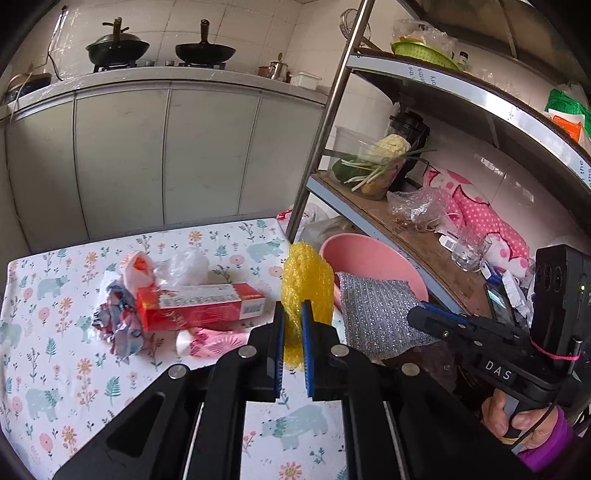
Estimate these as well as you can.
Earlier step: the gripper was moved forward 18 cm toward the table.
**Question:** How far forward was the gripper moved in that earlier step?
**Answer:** 18 cm

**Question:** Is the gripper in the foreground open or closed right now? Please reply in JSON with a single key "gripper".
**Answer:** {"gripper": "open"}

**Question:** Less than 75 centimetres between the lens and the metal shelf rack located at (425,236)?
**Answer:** yes

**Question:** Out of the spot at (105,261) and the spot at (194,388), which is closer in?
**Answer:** The nearer one is the spot at (194,388).

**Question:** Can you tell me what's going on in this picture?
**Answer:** A two-jawed black gripper reaches over a table with a patterned cloth holding a red and white box and other items, beside a metal shelf rack with vegetables and bags, with pans on a counter in the background.

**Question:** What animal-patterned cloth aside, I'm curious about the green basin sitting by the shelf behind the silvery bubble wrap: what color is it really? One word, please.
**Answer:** Pink

